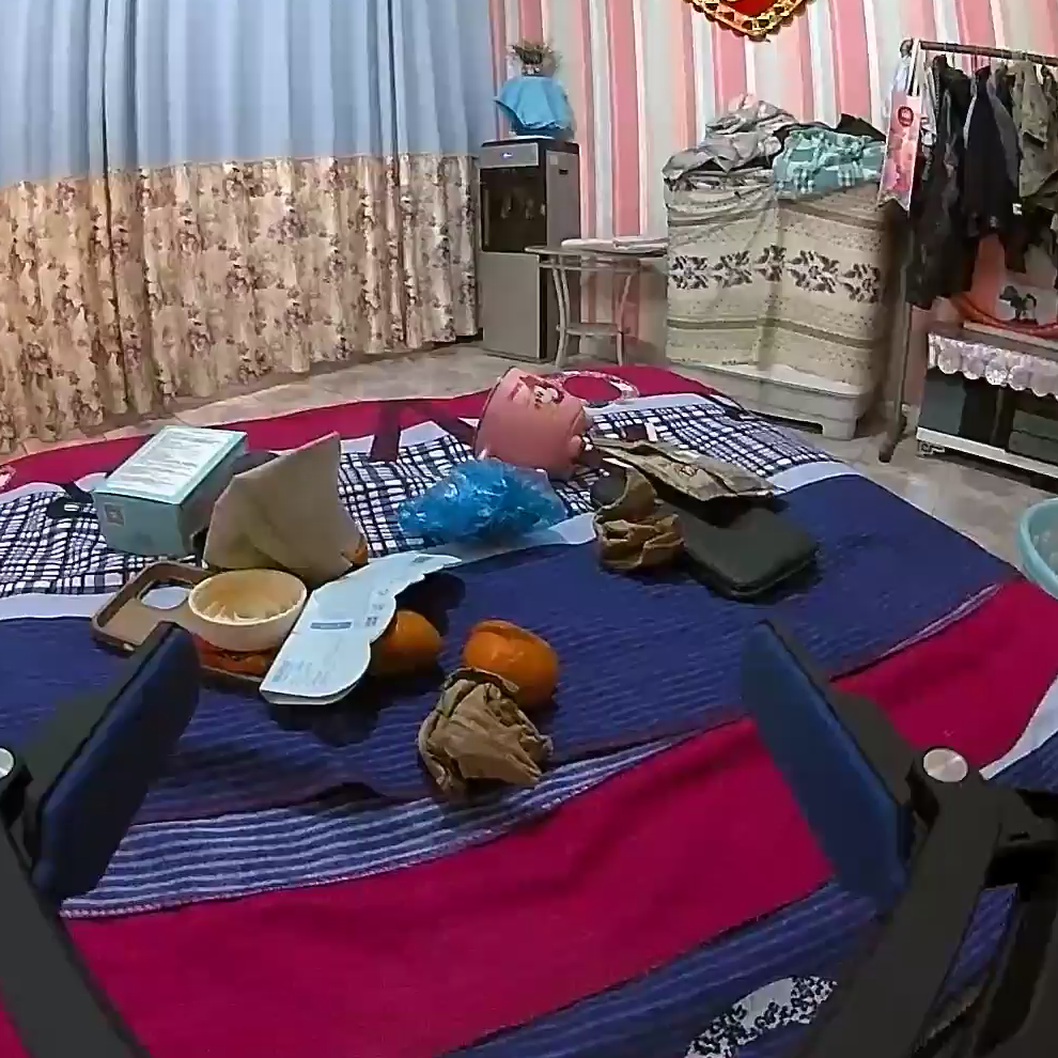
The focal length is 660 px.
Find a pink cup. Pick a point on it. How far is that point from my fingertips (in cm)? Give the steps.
Where the fingertips would meet: pixel (464, 615), depth ≈ 13.1 cm
Pink cup: pixel (534, 421), depth ≈ 47.3 cm
Forward = object depth - fingertip depth = 47.3 - 13.1 = 34.2 cm
Right of the fingertips ≈ 5.0 cm
Down from the fingertips ≈ -5.0 cm
Straight-line distance = sqrt(forward^2 + right^2 + down^2) = sqrt(34.2^2 + 5.0^2 + (-5.0)^2) = 34.9 cm
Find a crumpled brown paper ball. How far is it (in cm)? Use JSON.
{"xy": [483, 730], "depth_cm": 22.4}
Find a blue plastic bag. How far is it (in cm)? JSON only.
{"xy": [483, 499], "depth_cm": 39.3}
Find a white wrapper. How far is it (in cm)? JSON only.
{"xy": [344, 629], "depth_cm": 28.9}
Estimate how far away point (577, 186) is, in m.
2.902
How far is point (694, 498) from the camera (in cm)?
41.8
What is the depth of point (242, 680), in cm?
28.5
